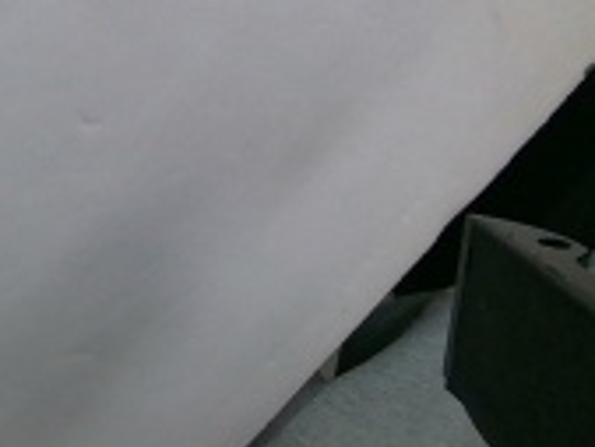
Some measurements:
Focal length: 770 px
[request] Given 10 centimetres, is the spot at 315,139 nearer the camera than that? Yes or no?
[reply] No.
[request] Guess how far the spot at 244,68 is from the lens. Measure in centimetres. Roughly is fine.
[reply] Looks like 15 centimetres.
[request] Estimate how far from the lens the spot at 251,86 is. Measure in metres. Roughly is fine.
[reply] Roughly 0.15 metres.
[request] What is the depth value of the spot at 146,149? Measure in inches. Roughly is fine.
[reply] Its depth is about 6 inches.
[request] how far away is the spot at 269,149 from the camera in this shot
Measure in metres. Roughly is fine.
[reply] It's 0.16 metres away.
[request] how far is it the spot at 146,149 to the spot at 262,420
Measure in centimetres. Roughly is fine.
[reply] Looks like 7 centimetres.
